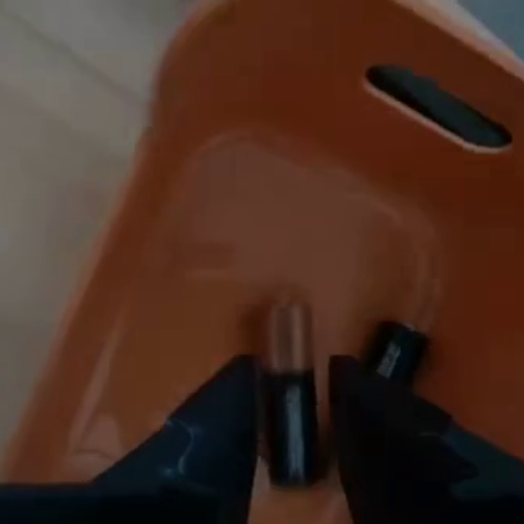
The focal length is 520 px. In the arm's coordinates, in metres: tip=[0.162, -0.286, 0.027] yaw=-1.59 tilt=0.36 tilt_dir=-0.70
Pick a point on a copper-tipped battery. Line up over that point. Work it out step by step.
Copper-tipped battery: at (287, 366)
Spot straight below the gripper: (260, 353)
Error right in the picture ~ 0.007 m
Error up in the picture ~ -0.004 m
Picture right, in the arm's axes = (cos(yaw), sin(yaw)) = (cos(-1.59), sin(-1.59)) = (-0.019, -1.000)
Picture up, in the arm's axes = (-sin(yaw), cos(yaw)) = (1.000, -0.019)
Move = error right * picture right + error up * picture up = 0.007 * (-0.019, -1.000) + (-0.004) * (1.000, -0.019) = (-0.004, -0.007) m
Target = tip + move = (0.162, -0.286) + (-0.004, -0.007) = (0.158, -0.293) m
Distance to move = sqrt((-0.004)**2 + (-0.007)**2) = 0.008 m
Lined up to begin with (within 0.02 m)? 0.008 < 0.02, so yes
